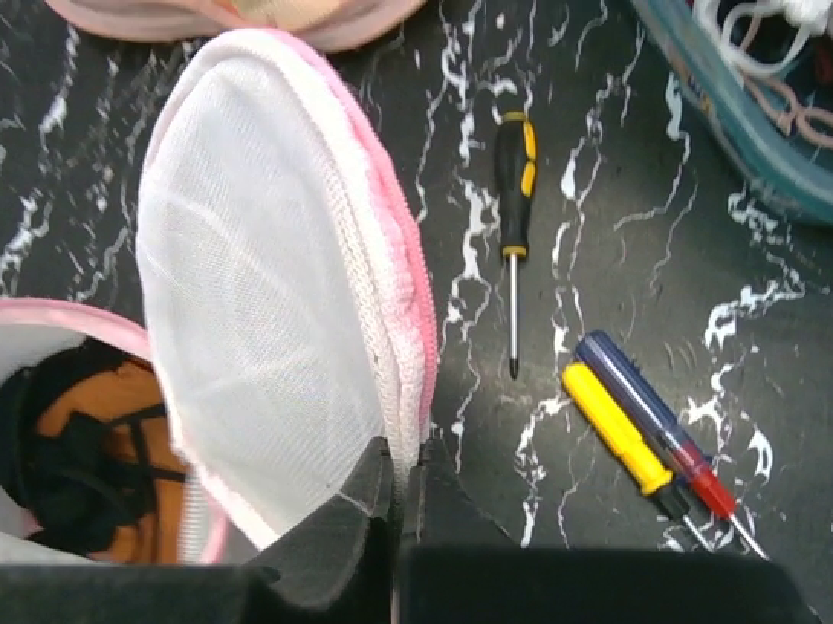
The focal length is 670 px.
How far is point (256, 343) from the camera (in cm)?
18.2
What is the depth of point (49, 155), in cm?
46.8
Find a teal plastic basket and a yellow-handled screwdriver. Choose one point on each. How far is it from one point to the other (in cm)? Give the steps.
Teal plastic basket: pixel (798, 182), depth ≈ 30.2 cm
Yellow-handled screwdriver: pixel (514, 141), depth ≈ 39.0 cm
Gap in the image plane ≈ 13.1 cm
Depth gap = 39.0 − 30.2 = 8.8 cm
Total distance = √(gap in the image plane² + depth gap²) = √(13.1² + 8.8²) = 15.8 cm
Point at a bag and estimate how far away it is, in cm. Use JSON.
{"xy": [285, 344], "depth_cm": 17.6}
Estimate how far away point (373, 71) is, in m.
0.440
